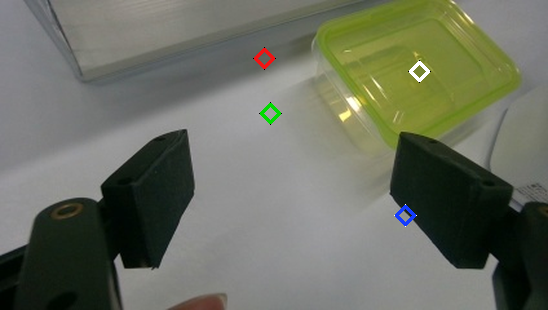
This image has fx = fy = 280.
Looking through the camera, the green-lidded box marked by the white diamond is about 243 millimeters away.
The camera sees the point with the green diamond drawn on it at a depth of 224 millimeters.
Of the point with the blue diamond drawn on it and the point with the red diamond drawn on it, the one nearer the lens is the point with the blue diamond drawn on it.
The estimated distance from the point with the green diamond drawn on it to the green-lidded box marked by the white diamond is 136 millimeters.
